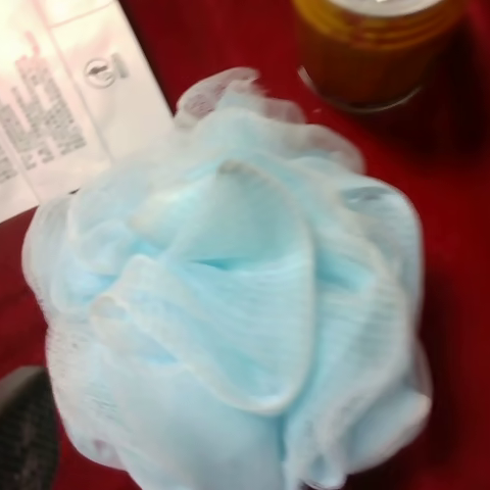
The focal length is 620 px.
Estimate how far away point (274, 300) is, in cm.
16.5
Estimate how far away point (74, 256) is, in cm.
19.2
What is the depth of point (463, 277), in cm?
27.0
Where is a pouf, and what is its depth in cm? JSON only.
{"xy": [243, 297], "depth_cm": 16.5}
